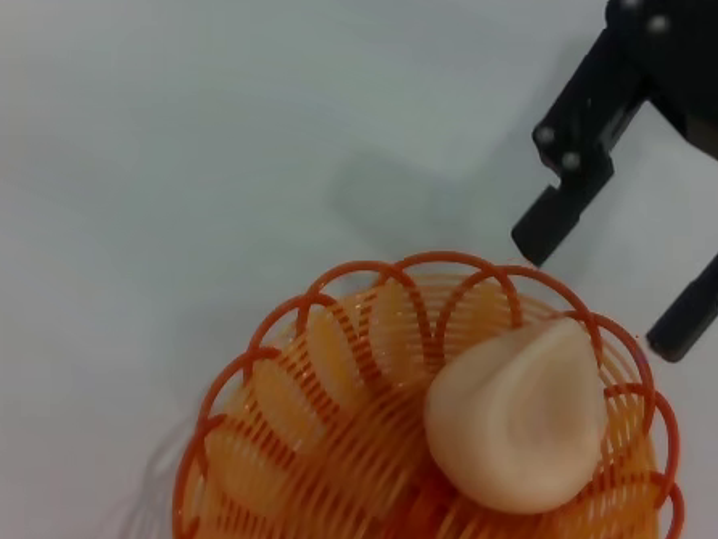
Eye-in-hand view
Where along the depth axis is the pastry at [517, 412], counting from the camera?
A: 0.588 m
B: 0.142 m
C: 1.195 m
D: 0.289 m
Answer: D
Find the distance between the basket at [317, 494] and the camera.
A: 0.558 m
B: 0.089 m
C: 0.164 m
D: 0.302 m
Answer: D
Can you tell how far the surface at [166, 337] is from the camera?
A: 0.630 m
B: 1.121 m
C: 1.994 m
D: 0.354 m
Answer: D
